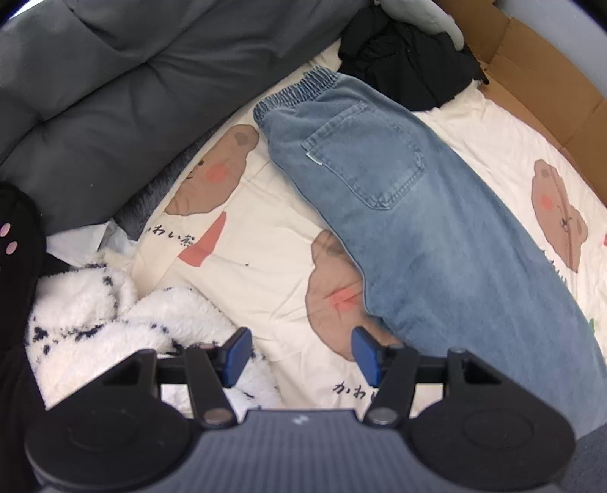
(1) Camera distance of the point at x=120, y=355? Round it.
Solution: Roughly 23 cm
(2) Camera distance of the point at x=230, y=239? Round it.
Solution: Roughly 40 cm
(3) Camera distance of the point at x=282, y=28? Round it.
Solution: Roughly 35 cm
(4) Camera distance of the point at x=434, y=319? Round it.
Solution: Roughly 34 cm
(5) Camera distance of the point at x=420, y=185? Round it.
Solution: Roughly 39 cm
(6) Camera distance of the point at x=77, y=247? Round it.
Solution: Roughly 33 cm
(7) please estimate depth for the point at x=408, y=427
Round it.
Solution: Roughly 5 cm
